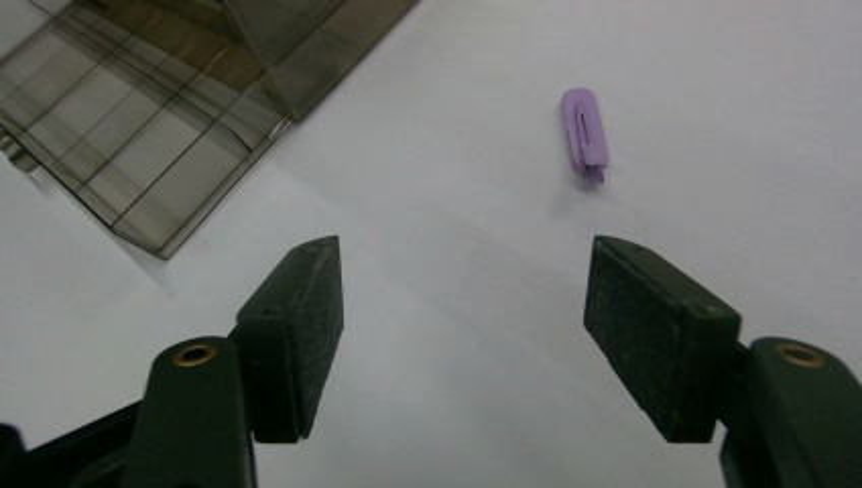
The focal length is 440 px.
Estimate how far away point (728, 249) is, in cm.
16.4
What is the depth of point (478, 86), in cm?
21.7
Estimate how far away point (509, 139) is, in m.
0.201
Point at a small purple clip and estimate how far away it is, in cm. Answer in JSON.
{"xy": [588, 133], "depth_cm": 18.8}
